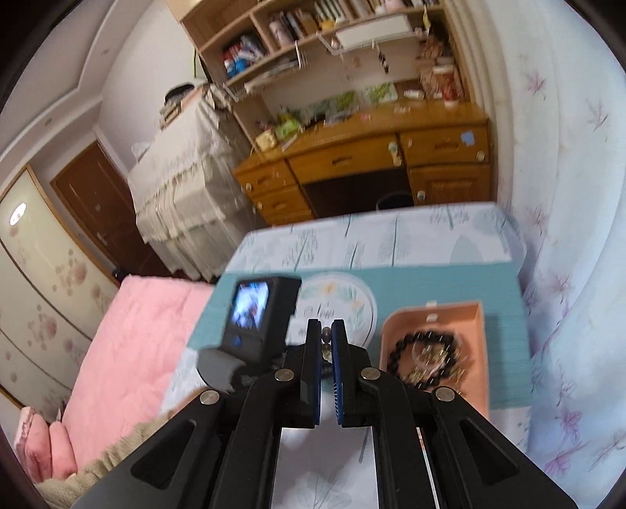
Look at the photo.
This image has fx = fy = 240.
**Find the real distance, not the image one, between the spot at pixel 392,342 and the spot at pixel 462,242. Reply in plain English.**
The spot at pixel 392,342 and the spot at pixel 462,242 sit about 23.4 cm from each other.

**ok so the spot at pixel 415,294 and the spot at pixel 447,186, which one is further away from the camera in this shot
Reply in plain English.**
Of the spot at pixel 415,294 and the spot at pixel 447,186, the camera is farther from the spot at pixel 447,186.

**Would the spot at pixel 509,352 be farther from the viewpoint than the spot at pixel 462,242?**
No

